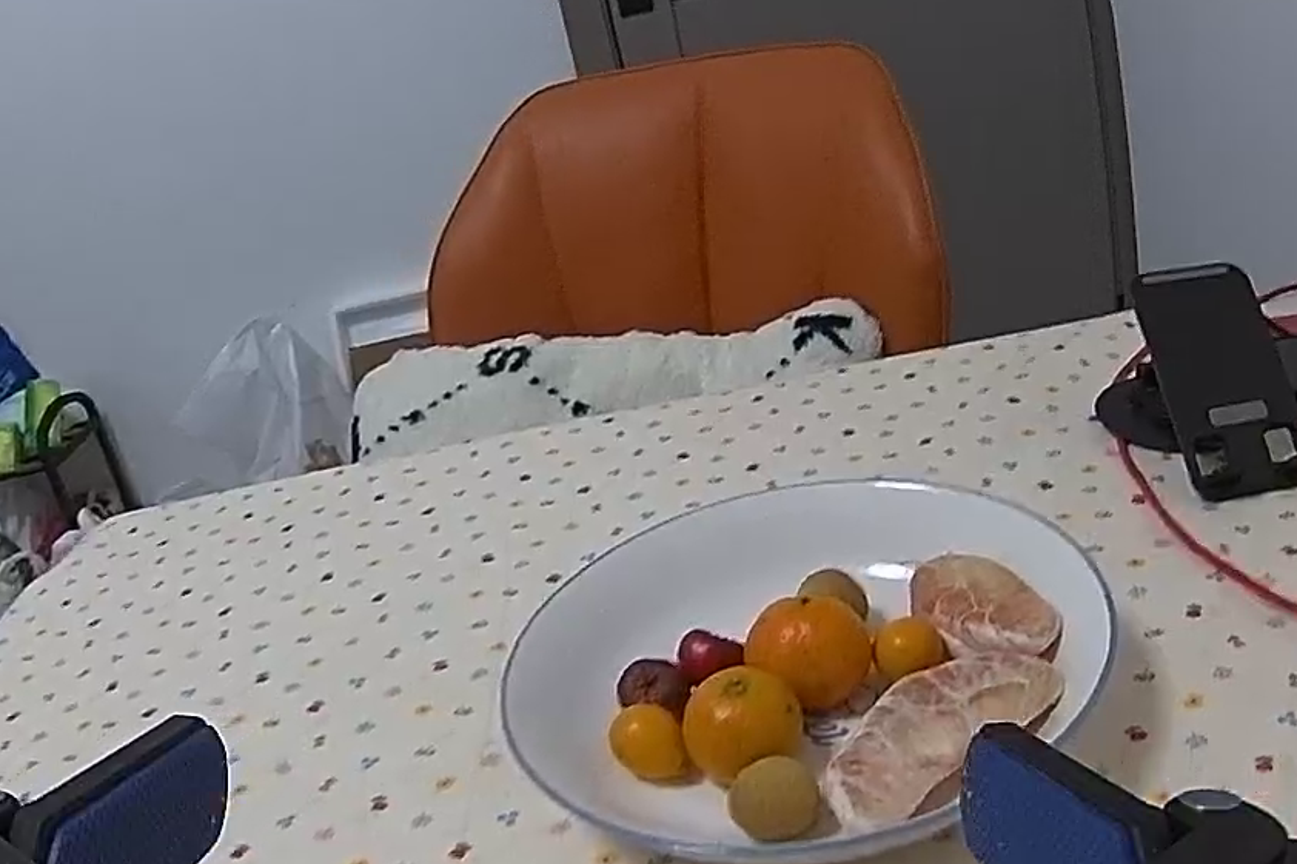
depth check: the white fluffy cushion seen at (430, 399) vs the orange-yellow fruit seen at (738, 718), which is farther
the white fluffy cushion
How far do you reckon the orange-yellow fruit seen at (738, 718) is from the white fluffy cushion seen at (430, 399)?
approximately 0.672 metres
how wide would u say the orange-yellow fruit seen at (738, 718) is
approximately 0.039 metres
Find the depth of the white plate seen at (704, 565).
approximately 0.461 metres
